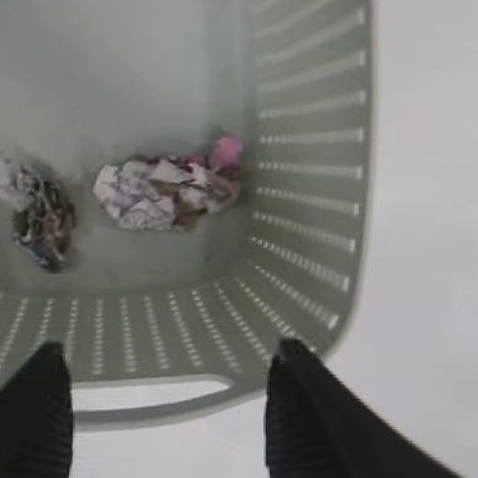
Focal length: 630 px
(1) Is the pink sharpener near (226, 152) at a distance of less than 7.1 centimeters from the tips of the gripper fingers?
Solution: no
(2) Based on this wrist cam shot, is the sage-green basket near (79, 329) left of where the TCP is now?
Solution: yes
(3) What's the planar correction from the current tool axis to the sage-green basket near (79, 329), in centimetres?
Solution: 3.1 centimeters to the left and 5.9 centimeters down
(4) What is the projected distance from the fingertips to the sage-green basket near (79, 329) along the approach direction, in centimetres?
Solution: 10.0 centimeters
